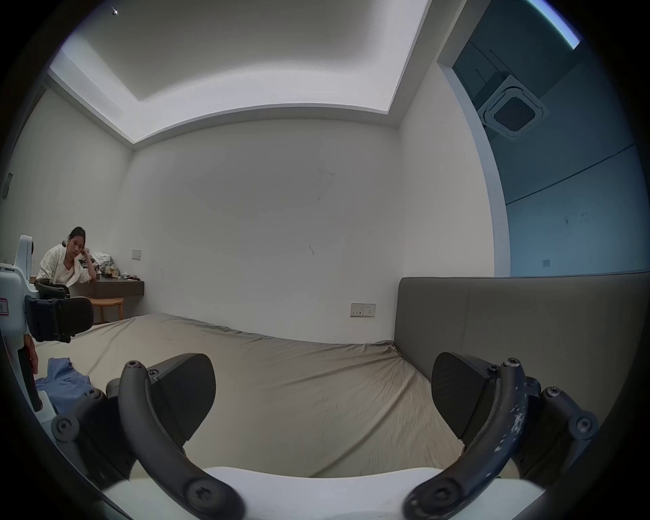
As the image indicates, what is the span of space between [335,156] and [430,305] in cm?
129.2

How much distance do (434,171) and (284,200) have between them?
1.056 metres

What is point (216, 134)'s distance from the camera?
143.6cm

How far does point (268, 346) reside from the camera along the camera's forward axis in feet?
3.647

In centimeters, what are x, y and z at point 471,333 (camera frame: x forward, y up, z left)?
(51.3, -25.6, -50.8)

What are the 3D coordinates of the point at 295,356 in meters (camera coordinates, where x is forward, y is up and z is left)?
(1.021, -0.556, 0.176)

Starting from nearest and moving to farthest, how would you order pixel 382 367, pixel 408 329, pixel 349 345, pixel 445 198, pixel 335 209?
pixel 445 198, pixel 382 367, pixel 408 329, pixel 349 345, pixel 335 209

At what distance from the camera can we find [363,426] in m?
0.465

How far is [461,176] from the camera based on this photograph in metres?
0.693

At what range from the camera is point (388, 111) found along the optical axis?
4.224ft

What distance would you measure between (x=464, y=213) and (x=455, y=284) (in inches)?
12.66

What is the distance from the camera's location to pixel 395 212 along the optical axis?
1.387 meters

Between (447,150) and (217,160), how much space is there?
176.8cm

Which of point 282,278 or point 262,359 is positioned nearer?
point 262,359

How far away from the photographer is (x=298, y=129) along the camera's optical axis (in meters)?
1.442

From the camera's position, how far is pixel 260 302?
1.320 meters

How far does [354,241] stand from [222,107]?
185.3 cm

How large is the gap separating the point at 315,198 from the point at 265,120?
990 mm

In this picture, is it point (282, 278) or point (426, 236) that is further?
point (282, 278)

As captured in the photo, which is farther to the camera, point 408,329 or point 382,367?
point 408,329

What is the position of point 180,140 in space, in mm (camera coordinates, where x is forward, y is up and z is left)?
(1433, 1312, 1587)

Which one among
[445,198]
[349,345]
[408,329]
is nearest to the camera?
[445,198]

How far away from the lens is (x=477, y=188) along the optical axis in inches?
23.38
